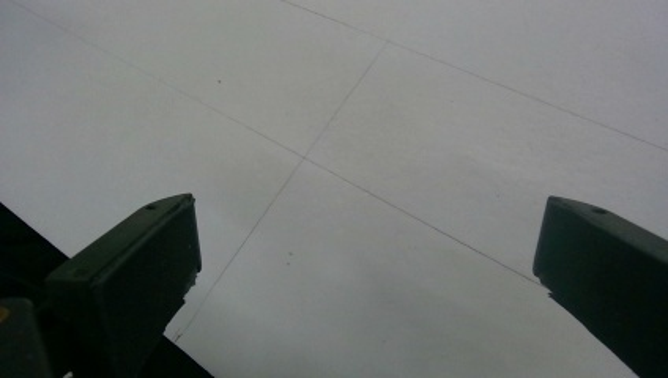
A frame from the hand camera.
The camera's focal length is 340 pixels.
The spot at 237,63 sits 21.6 centimetres from the camera.
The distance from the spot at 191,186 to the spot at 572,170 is 19.8 centimetres.
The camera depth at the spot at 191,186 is 18.6 centimetres.
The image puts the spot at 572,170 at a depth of 17.0 centimetres.
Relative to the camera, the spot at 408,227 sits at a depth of 16.7 centimetres.
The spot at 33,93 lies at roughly 22.1 centimetres from the camera.
